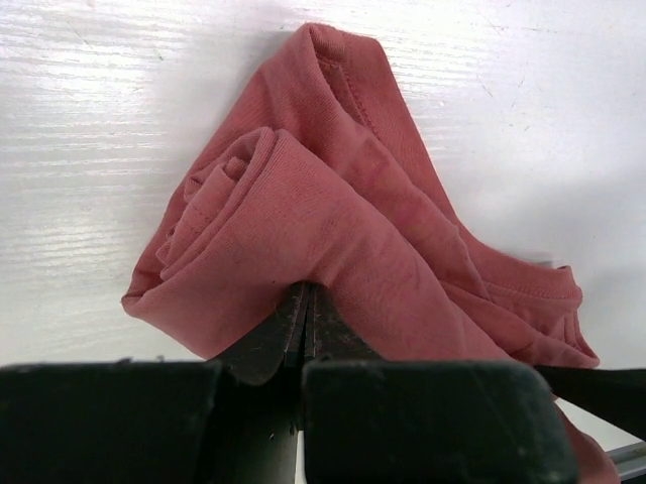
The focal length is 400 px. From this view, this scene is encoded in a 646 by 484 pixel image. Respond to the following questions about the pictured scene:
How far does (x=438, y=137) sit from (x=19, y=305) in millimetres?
189

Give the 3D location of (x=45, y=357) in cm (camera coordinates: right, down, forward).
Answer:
(-11.9, 4.7, 16.6)

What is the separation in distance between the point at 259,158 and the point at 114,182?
0.06m

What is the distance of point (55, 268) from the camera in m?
0.15

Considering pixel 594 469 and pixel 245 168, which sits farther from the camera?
pixel 594 469

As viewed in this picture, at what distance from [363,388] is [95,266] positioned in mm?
158

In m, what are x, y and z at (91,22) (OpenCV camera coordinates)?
(-0.077, -0.074, 0.129)

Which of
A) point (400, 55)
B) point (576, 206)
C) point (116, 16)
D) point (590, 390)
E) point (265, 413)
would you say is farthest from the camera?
point (576, 206)

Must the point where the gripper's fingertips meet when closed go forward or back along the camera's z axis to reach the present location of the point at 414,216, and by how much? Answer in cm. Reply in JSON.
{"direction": "forward", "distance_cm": 3.1}

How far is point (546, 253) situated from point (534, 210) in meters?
0.03

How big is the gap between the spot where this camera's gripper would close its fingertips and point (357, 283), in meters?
0.02

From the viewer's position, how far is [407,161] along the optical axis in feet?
0.57

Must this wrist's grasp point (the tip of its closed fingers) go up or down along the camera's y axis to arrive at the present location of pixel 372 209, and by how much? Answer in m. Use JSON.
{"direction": "up", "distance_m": 0.031}

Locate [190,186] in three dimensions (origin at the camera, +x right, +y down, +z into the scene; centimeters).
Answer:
(-4.8, -2.2, 14.0)

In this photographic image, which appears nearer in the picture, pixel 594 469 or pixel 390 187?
pixel 390 187

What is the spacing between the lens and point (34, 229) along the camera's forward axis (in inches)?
5.76

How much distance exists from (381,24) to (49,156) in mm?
133

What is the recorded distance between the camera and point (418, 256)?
0.17 m

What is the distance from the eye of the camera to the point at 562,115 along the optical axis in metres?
0.19

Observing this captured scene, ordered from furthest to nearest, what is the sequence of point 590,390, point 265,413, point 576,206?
point 576,206 > point 590,390 > point 265,413

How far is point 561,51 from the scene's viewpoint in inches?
7.13

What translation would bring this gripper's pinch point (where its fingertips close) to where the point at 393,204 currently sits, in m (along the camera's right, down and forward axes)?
(0.036, -0.036, 0.026)

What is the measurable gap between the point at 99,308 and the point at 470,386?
170 millimetres

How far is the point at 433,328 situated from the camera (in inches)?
6.52

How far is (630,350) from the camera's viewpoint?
288 mm

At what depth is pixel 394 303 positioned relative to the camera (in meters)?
0.16

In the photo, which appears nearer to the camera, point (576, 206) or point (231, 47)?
point (231, 47)
